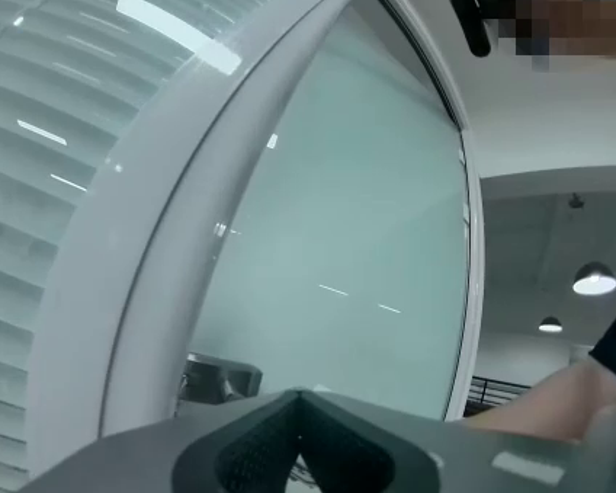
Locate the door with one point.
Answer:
(331, 252)

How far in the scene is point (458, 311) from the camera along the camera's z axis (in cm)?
59.1

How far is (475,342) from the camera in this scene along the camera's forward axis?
63.0cm

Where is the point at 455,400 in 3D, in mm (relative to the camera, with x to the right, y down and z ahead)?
(506, 493, 540)

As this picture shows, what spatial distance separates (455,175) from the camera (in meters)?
0.73

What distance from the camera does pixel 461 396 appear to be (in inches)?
21.65

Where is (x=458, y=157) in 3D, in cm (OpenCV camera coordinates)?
(63.2, -39.8, 82.8)

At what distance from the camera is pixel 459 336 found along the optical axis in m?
0.60

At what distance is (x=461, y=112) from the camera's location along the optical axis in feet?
3.12

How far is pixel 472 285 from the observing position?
2.237ft

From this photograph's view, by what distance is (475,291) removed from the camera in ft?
2.22
